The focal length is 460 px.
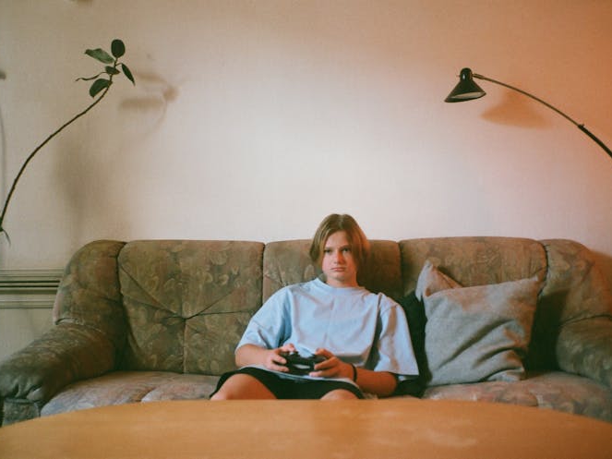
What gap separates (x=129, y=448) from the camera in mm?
786

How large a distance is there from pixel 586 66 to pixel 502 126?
505 mm

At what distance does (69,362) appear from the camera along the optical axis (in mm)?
1683

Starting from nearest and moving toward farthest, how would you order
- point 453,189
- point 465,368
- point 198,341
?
point 465,368 → point 198,341 → point 453,189

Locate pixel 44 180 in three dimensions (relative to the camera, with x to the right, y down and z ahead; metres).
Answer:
(-1.35, -0.25, 2.44)

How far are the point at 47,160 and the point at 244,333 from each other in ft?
4.79

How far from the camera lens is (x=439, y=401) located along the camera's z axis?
1.03 m

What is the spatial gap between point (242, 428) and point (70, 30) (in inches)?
92.8

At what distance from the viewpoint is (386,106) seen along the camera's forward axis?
2.32 m

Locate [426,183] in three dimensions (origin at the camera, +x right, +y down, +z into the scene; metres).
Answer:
(0.61, -0.23, 2.31)

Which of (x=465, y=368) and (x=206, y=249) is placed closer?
(x=465, y=368)

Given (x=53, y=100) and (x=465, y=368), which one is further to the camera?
(x=53, y=100)

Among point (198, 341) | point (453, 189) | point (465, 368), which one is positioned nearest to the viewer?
point (465, 368)

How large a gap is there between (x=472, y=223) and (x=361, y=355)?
3.44 feet

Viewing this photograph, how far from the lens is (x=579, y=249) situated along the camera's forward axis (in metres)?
1.96

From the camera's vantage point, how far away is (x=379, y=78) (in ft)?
7.61

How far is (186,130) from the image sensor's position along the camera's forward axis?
2.39 meters

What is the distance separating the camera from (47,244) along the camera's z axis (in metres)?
2.43

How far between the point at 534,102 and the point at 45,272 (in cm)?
262

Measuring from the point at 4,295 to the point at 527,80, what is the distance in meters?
2.87

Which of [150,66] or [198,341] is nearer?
[198,341]

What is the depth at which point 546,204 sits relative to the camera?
227 centimetres

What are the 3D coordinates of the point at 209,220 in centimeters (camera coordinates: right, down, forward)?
(-49, -5, 238)
